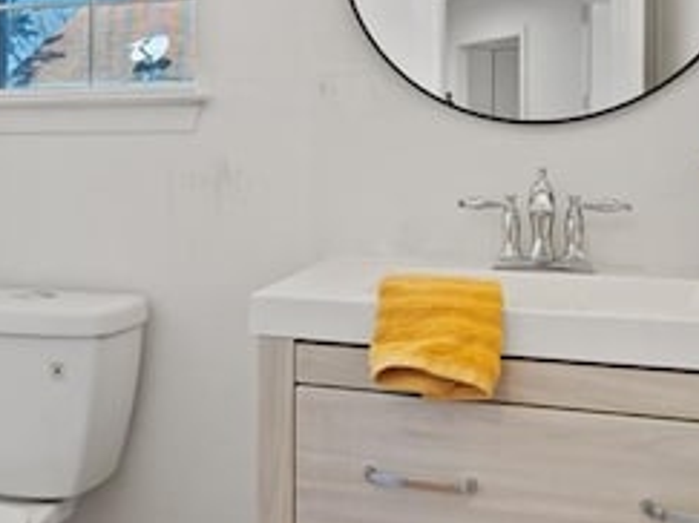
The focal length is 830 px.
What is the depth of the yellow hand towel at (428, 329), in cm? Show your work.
Opposite edges: (371, 336), (504, 336)
Real span ≈ 16.6 cm
Span in pixels = 504 - 371 = 133 px
Distance = focal length × real span / span in pixels = 830 × 16.6 / 133 = 103.6 cm
